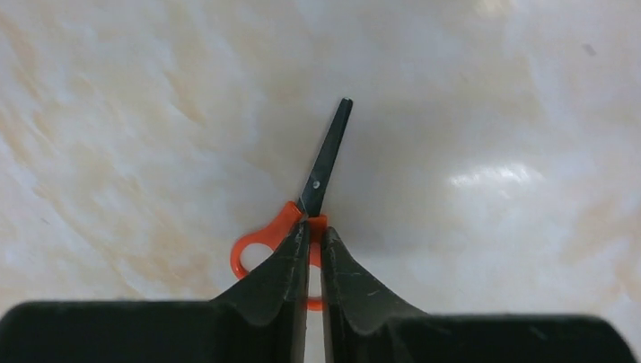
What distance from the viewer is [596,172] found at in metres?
0.120

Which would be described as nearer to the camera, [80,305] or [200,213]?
[80,305]

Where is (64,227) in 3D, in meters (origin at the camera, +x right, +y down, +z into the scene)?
(-0.123, 0.022, 0.182)

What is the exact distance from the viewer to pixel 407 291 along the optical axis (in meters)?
0.154

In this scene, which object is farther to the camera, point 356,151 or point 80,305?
point 356,151

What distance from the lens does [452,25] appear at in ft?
0.367

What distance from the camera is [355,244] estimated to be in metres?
0.150

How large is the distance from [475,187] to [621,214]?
0.045 meters

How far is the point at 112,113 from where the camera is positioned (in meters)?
0.149

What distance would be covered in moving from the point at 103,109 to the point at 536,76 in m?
0.151

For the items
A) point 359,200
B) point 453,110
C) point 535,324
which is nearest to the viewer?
point 535,324

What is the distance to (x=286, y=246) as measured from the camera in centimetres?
11.8

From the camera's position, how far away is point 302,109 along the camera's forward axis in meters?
0.132

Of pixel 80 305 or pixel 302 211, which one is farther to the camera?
pixel 302 211

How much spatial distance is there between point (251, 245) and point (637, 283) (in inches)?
5.51

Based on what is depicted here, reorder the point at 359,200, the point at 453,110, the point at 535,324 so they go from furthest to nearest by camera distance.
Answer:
the point at 359,200 > the point at 453,110 > the point at 535,324

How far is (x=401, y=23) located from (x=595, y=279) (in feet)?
0.360

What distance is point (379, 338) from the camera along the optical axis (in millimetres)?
38

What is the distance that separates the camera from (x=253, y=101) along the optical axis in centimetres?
13.5

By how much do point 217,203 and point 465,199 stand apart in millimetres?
94

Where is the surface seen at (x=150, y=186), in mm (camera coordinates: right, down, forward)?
(-71, 2, 160)

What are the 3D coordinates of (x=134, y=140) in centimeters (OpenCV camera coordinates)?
(-7.4, -1.6, 15.2)

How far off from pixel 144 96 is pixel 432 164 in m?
0.107
